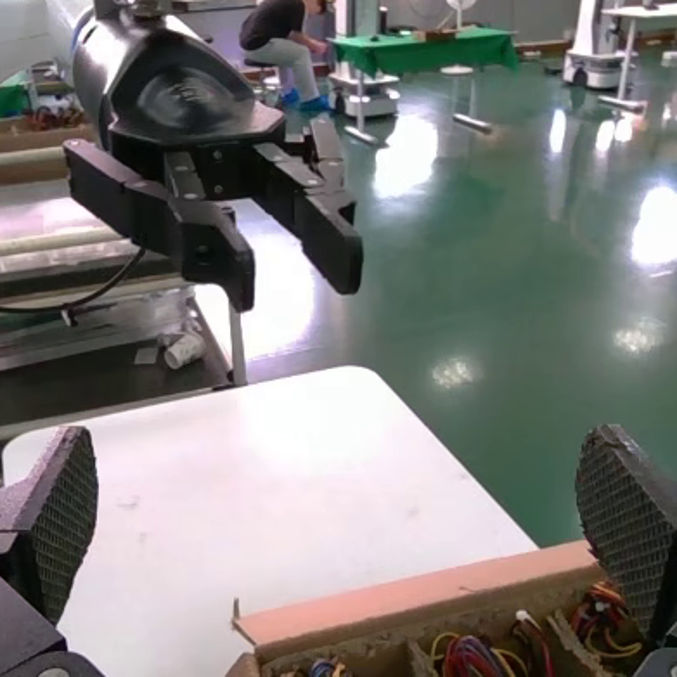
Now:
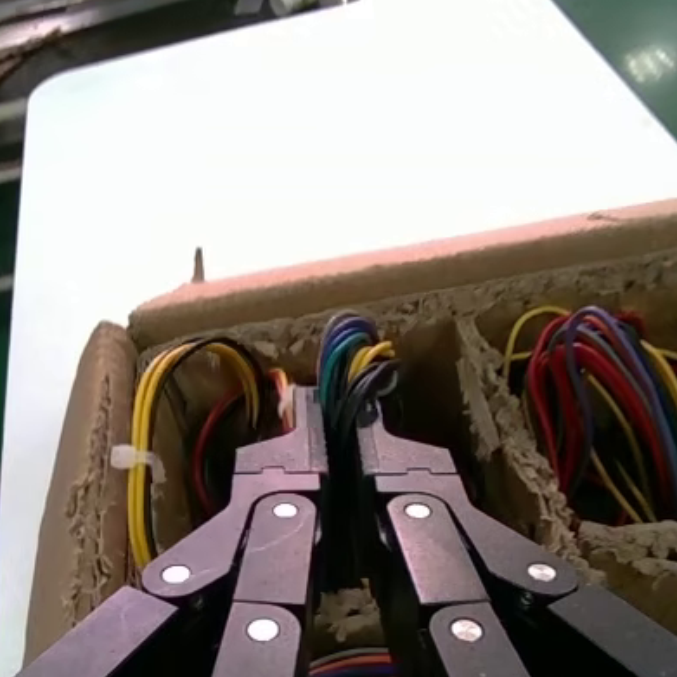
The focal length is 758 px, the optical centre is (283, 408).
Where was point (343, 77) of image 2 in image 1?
[253, 441]
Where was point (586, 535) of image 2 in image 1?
out of view
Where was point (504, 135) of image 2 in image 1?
[374, 487]
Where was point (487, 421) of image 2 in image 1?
out of view
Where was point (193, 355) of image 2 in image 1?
[290, 668]
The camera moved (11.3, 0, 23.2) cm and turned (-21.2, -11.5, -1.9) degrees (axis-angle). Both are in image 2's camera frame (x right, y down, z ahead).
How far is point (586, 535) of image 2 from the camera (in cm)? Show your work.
In image 1: out of view, so can't triangulate
Depth ≈ 17.0 cm
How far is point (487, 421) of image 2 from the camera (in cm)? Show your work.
In image 1: out of view, so can't triangulate
Depth ≈ 19.3 cm
